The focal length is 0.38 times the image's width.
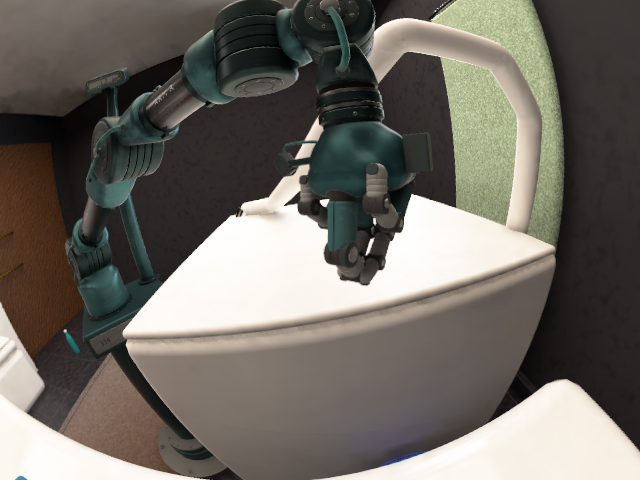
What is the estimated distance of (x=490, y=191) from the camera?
34.93 inches

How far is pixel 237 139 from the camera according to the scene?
2401 mm

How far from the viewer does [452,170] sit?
1.294 metres

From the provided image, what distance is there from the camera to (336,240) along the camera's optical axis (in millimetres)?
198

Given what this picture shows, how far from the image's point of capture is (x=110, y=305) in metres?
0.505

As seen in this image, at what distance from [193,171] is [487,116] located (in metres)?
2.705

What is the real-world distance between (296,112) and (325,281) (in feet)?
7.998

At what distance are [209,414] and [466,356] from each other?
1.812 ft

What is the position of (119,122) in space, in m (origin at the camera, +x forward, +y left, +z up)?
(0.233, 0.277, 0.162)

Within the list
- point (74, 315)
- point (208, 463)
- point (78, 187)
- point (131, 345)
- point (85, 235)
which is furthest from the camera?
point (78, 187)

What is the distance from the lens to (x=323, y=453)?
0.480 m

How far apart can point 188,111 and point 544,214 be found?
1.017 m

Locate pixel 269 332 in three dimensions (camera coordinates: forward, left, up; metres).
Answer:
(0.349, 0.076, -0.140)

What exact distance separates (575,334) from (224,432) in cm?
120.8

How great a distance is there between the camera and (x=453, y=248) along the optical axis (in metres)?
0.487

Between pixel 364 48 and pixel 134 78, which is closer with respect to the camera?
pixel 364 48

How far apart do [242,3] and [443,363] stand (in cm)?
62.2

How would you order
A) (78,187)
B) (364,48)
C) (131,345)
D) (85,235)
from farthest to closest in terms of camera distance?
(78,187)
(85,235)
(131,345)
(364,48)

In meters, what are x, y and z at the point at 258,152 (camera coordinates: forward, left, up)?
(2.475, 0.660, 0.939)

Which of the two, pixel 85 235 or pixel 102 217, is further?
pixel 85 235

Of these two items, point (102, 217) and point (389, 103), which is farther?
point (389, 103)

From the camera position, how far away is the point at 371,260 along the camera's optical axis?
23.0 cm

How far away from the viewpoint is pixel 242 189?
8.446ft
